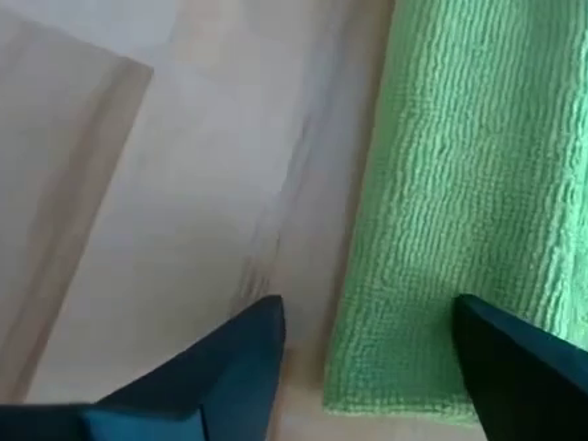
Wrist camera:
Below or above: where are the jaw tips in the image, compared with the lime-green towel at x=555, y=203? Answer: below
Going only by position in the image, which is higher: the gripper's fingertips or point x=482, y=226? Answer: point x=482, y=226
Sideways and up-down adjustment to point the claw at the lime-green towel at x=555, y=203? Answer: right by 4.7 centimetres, up by 2.6 centimetres
